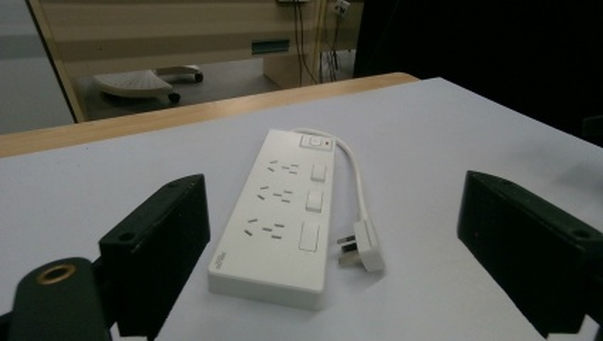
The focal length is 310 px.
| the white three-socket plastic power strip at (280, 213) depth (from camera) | 10.8 inches |
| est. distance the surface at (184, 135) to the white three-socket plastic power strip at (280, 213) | 8.1 inches |
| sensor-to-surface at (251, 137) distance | 16.5 inches |
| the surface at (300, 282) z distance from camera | 8.8 inches |
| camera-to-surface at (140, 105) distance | 66.0 inches |
